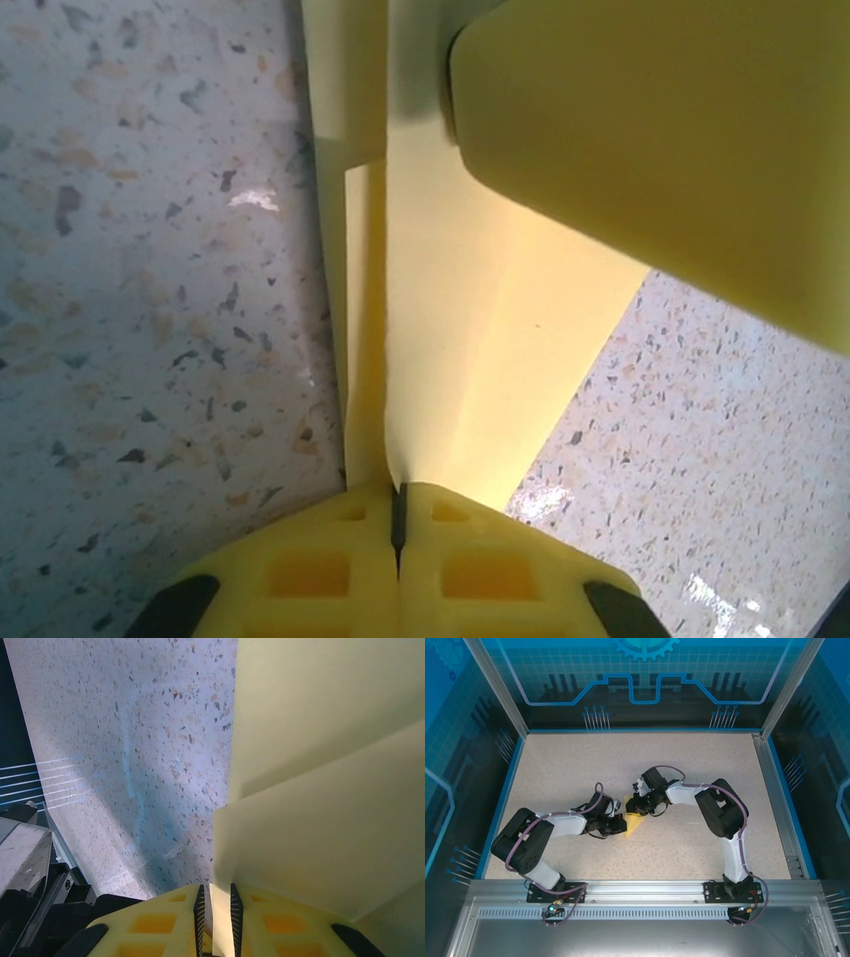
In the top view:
How far must I translate sideways so my jaws align with the paper at pixel 489,347 in mm?
=> 15 mm to the right.
Please tell me the depth of the paper at pixel 489,347 as seen from the camera.
[A] 270 mm
[B] 98 mm
[C] 163 mm
=> B
